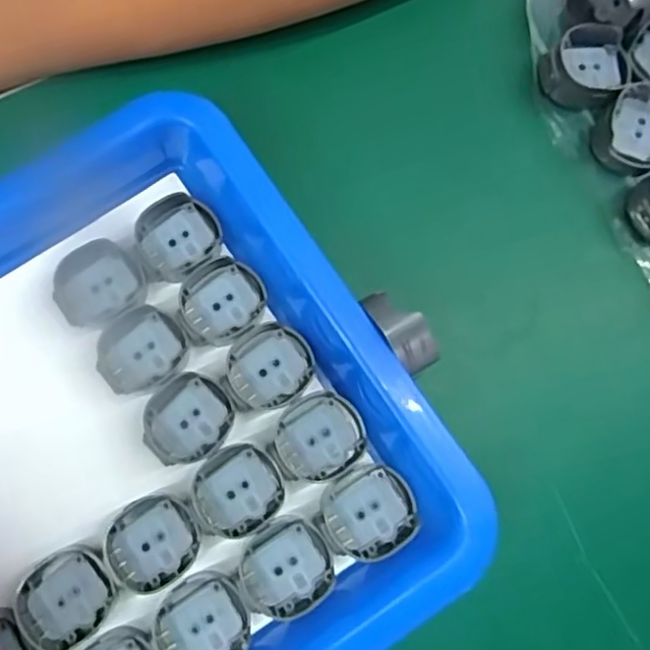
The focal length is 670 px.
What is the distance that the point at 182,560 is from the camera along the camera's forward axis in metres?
0.20

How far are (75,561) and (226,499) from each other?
4.9 centimetres

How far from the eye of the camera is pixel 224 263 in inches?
8.49

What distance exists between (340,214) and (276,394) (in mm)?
74

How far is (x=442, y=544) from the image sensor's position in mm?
196

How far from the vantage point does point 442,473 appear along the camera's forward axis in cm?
19.9

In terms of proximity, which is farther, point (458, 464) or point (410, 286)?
point (410, 286)

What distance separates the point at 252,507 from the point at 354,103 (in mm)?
144

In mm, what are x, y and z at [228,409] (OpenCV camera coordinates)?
(-31, 26, 208)

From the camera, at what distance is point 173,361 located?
20.9 cm

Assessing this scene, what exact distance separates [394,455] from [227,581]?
62 millimetres

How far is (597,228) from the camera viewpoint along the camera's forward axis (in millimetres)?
243

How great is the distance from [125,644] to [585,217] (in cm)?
20.2

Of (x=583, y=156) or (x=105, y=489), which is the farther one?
(x=583, y=156)

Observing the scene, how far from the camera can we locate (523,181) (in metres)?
0.24

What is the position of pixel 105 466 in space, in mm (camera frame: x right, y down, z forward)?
(-70, 45, 207)

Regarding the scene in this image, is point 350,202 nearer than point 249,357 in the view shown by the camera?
No

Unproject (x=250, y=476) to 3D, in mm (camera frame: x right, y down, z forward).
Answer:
(-24, 46, 205)

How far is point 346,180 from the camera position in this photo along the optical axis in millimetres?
242

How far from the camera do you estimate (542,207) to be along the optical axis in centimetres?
24.3

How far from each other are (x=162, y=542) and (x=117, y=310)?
2.88 inches
